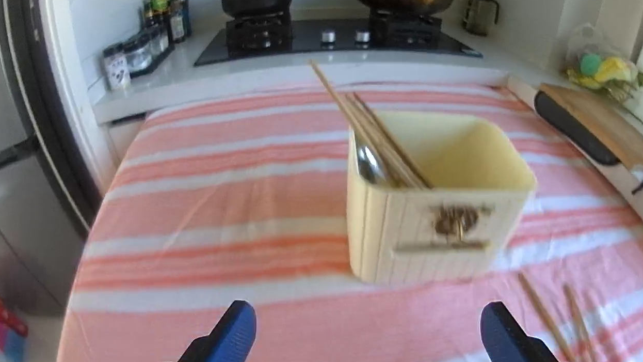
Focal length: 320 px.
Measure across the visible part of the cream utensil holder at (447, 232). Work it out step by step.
Actual size ~ 17.3 cm
Edge pixels: (442, 113), (442, 279)
Size in the image = 279 - 113 = 166 px
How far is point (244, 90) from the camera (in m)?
0.584
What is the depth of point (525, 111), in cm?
65.3
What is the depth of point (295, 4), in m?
0.935
